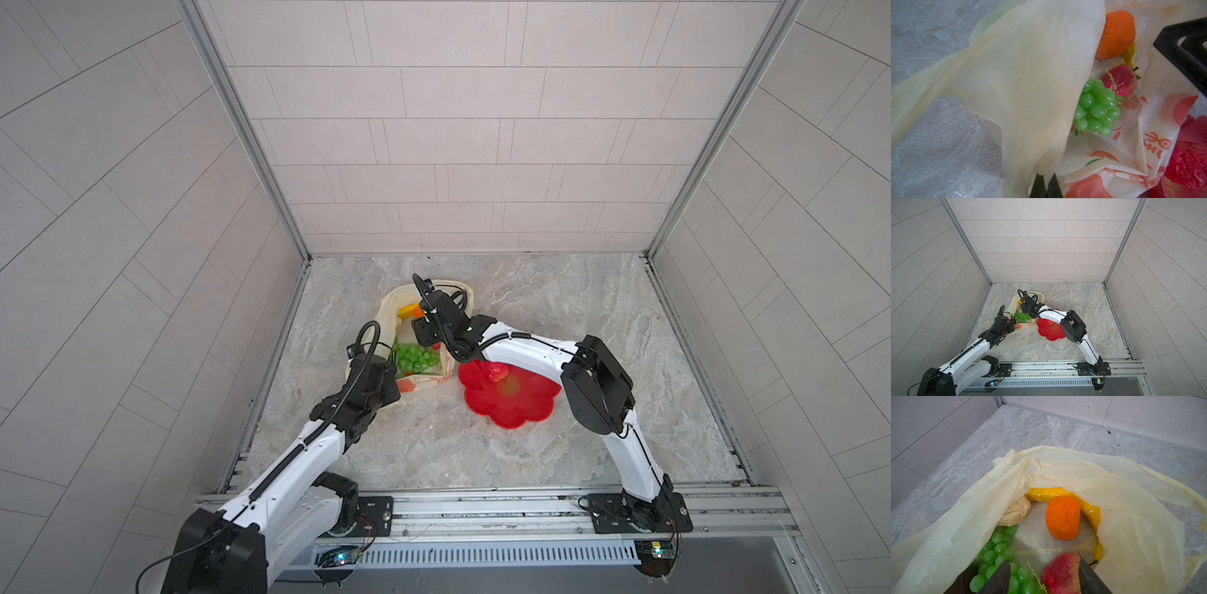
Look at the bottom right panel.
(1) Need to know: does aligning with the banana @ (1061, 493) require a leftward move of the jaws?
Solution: nope
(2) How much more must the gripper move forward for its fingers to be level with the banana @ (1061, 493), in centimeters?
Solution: Roughly 11.4 centimeters ahead of the tips.
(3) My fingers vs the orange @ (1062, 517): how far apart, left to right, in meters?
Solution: Looks like 0.026 meters to the right.
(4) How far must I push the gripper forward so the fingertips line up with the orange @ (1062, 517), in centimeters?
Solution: Roughly 7.0 centimeters ahead of the tips.
